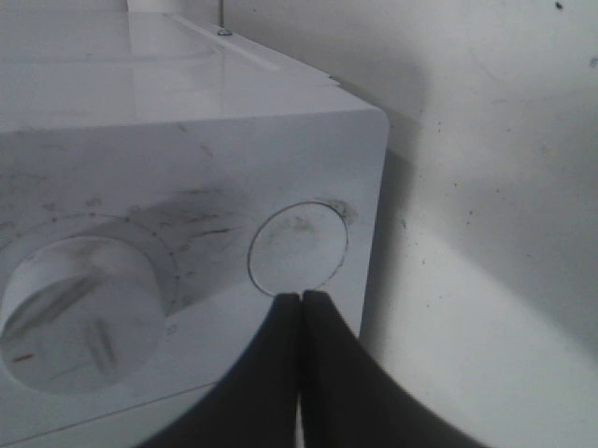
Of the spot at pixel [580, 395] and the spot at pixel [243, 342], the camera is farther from the spot at pixel [243, 342].
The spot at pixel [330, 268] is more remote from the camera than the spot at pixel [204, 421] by 0.095 m.
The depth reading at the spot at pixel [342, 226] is 0.155 m.
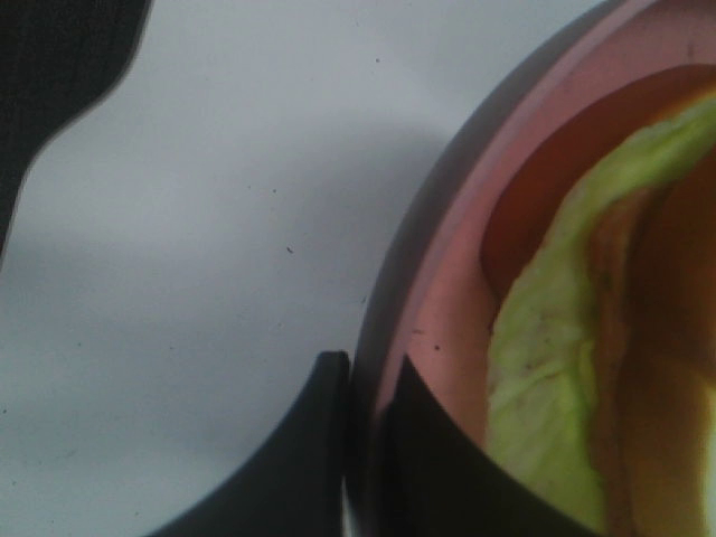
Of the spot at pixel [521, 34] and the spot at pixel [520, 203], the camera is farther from the spot at pixel [521, 34].
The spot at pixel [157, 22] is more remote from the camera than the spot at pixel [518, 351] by 0.098 m.
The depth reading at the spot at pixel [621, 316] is 0.114 m.
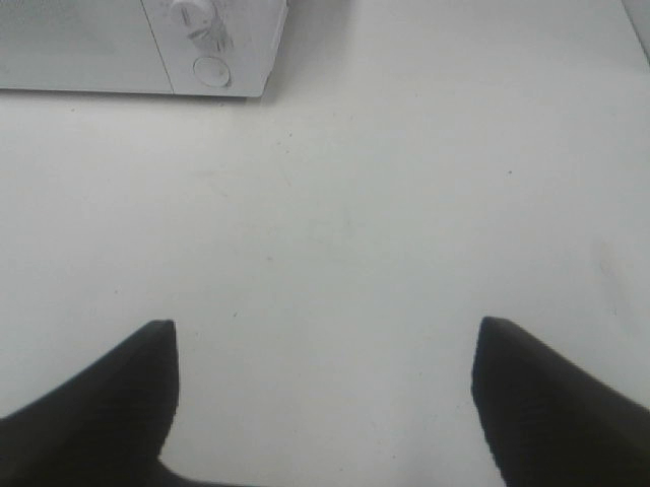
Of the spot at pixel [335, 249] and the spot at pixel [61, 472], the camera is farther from the spot at pixel [335, 249].
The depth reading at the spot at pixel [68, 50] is 0.484 m.
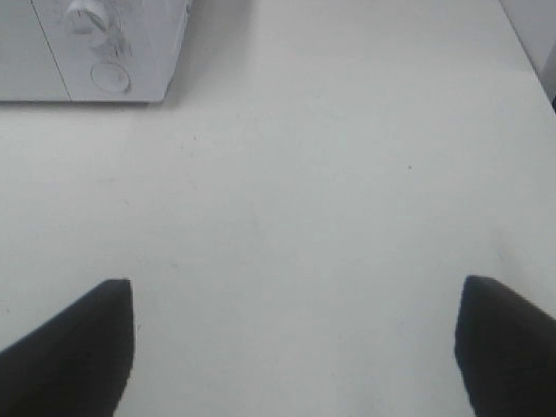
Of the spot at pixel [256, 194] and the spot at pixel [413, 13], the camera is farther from the spot at pixel [413, 13].
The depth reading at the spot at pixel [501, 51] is 0.599 m.
